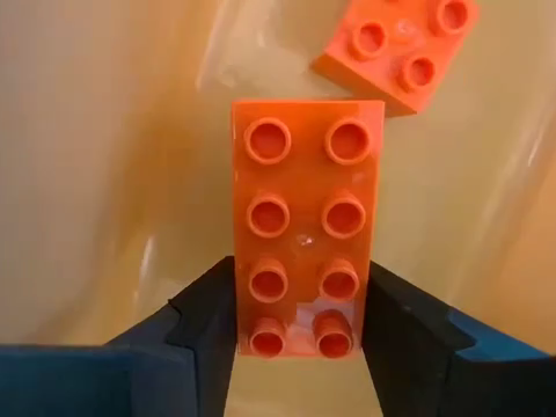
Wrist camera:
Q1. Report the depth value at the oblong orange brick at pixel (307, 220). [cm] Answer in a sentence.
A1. The oblong orange brick at pixel (307, 220) lies at roughly 8.3 cm from the camera.

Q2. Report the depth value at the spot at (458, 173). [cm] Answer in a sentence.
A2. The spot at (458, 173) lies at roughly 13.3 cm from the camera.

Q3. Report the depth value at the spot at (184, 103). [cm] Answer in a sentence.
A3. The spot at (184, 103) lies at roughly 11.5 cm from the camera.

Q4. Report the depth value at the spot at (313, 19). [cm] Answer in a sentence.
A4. The spot at (313, 19) lies at roughly 11.7 cm from the camera.

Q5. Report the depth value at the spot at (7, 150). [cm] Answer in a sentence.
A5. The spot at (7, 150) lies at roughly 11.4 cm from the camera.

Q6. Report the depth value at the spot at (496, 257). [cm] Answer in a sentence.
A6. The spot at (496, 257) lies at roughly 13.2 cm from the camera.

